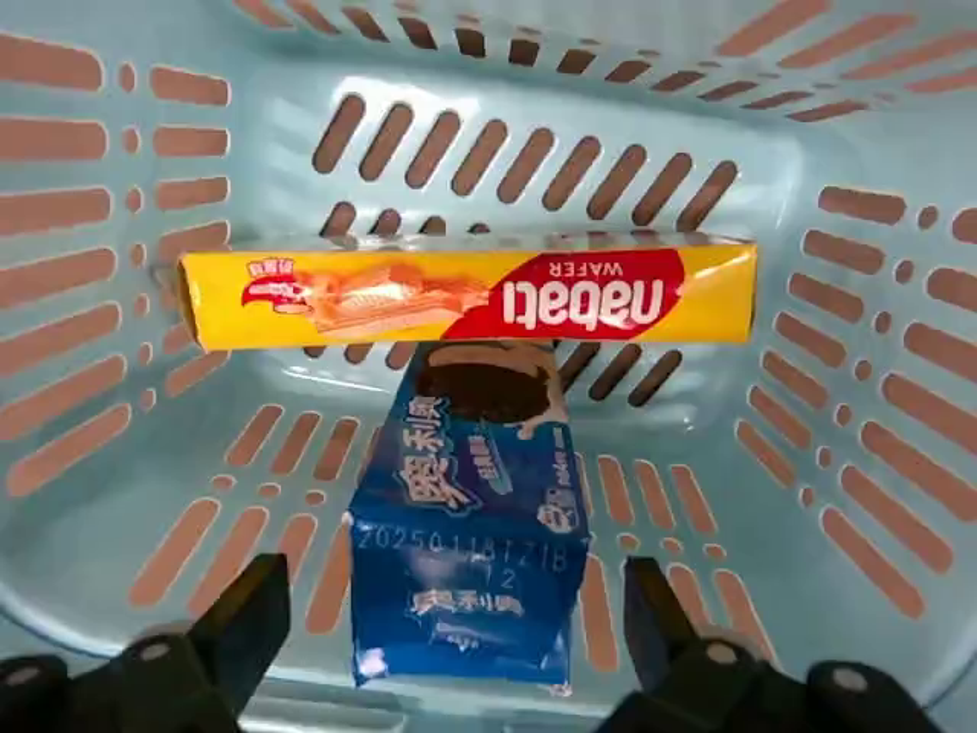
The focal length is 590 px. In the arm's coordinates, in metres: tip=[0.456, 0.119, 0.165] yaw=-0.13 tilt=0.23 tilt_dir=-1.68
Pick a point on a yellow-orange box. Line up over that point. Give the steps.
Yellow-orange box: at (466, 295)
Where the gripper would land: (459, 567)
Error right in the image ≈ 0.000 m
Error up in the image ≈ 0.057 m
Image right, in the arm's axes = (cos(yaw), sin(yaw)) = (cos(-0.13), sin(-0.13)) = (0.992, -0.130)
Image up, in the arm's axes = (-sin(yaw), cos(yaw)) = (0.130, 0.992)
Move = error right * image right + error up * image up = 0.000 * (0.992, -0.130) + 0.057 * (0.130, 0.992) = (0.007, 0.057) m
Goal = tip + move = (0.456, 0.119) + (0.007, 0.057) = (0.463, 0.176) m
Distance to move = sqrt(0.007^2 + 0.057^2) = 0.057 m
Lined up to begin with (within 0.02 m)? 0.057 >= 0.02, so no
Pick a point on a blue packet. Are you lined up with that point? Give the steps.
Blue packet: at (466, 552)
Where the gripper would land: (459, 567)
Error right in the image ≈ 0.002 m
Error up in the image ≈ 0.012 m
Image right, in the arm's axes = (cos(yaw), sin(yaw)) = (cos(-0.13), sin(-0.13)) = (0.992, -0.130)
Image up, in the arm's axes = (-sin(yaw), cos(yaw)) = (0.130, 0.992)
Move = error right * image right + error up * image up = 0.002 * (0.992, -0.130) + 0.012 * (0.130, 0.992) = (0.004, 0.012) m
Goal = tip + move = (0.456, 0.119) + (0.004, 0.012) = (0.460, 0.131) m
Distance to move = sqrt(0.004^2 + 0.012^2) = 0.013 m
Lined up (within 0.02 m)? 0.013 < 0.02, so yes
